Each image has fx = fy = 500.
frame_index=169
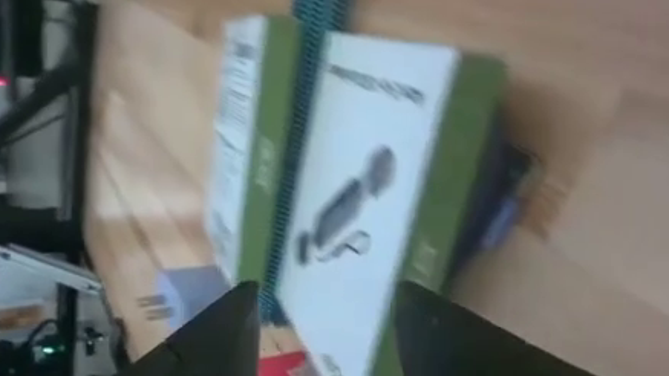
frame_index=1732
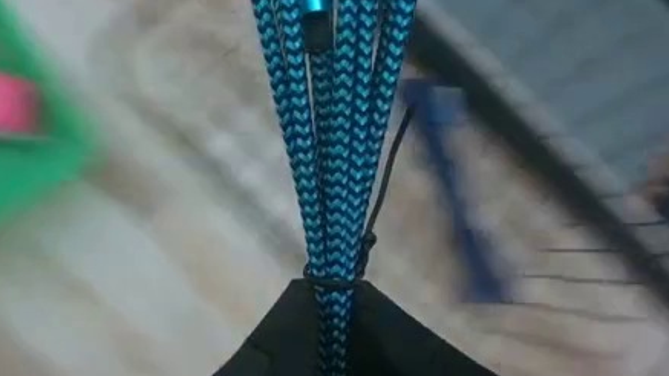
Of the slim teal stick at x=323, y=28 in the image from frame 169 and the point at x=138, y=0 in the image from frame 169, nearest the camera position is the slim teal stick at x=323, y=28 in the image from frame 169.
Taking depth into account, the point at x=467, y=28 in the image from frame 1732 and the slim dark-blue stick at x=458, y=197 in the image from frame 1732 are 0.126 m apart.
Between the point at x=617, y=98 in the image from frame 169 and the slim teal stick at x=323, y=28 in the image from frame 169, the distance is 0.113 m.
